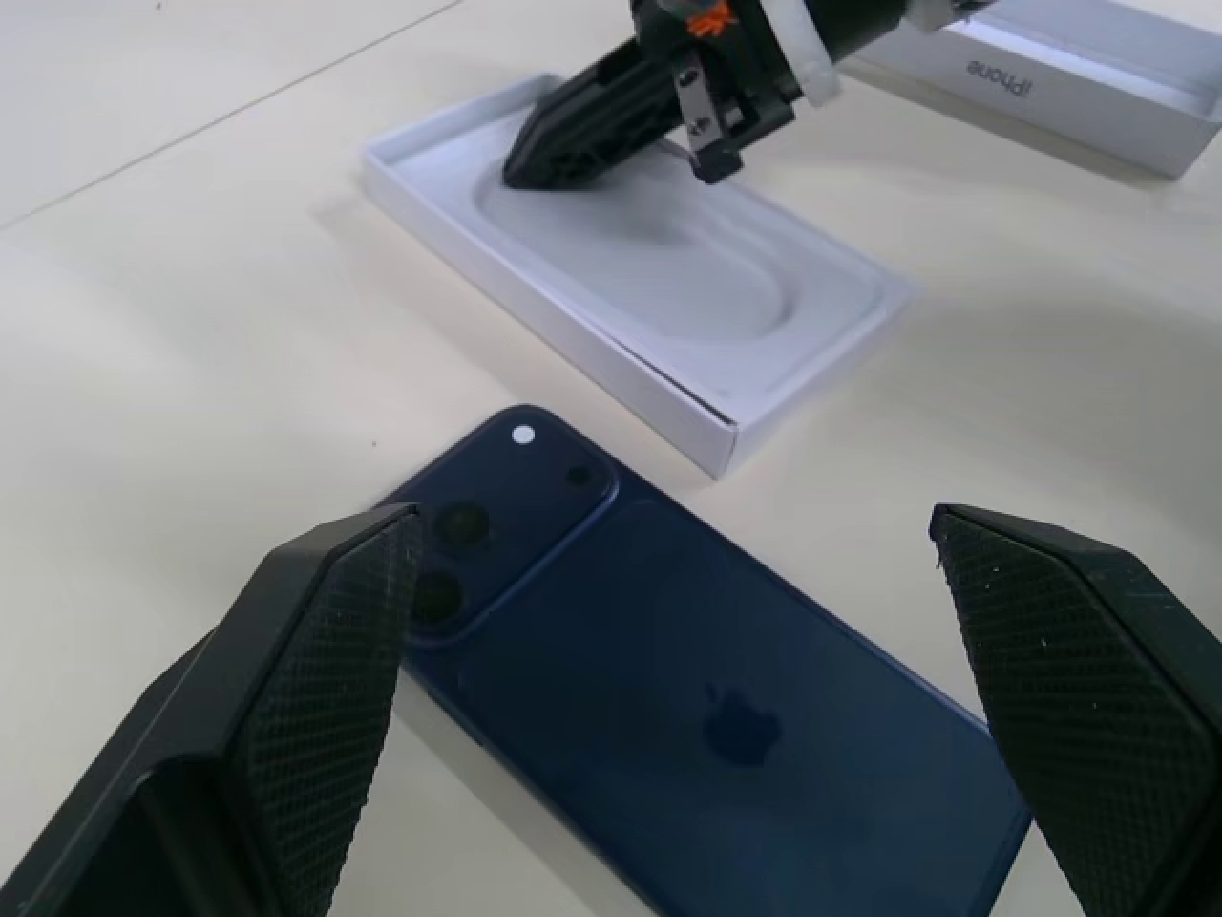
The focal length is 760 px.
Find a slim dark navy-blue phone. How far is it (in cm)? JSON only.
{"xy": [736, 749], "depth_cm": 16.1}
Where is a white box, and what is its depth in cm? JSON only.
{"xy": [694, 297], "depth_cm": 24.4}
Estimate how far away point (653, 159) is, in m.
0.28
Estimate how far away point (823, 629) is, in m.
0.18
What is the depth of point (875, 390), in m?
0.23
